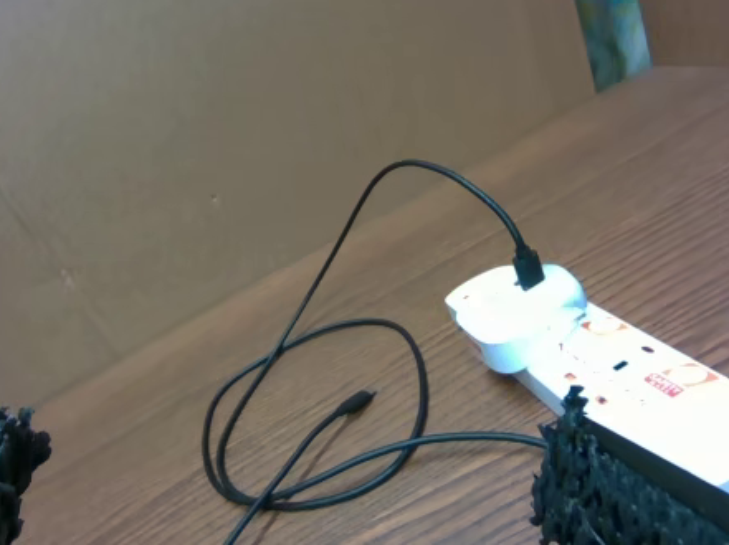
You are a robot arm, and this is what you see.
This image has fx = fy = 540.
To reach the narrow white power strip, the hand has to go right.
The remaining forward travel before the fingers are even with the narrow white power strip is eighteen centimetres.
